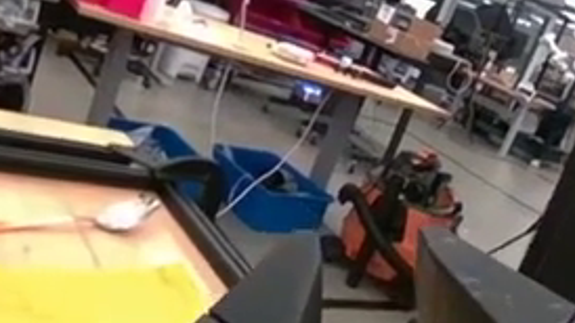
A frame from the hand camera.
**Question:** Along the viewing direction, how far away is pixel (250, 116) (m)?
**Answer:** 4.32

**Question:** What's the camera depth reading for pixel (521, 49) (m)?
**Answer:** 5.40

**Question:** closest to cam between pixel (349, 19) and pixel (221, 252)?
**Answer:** pixel (221, 252)

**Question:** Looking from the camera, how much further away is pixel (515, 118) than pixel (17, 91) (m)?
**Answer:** 3.14

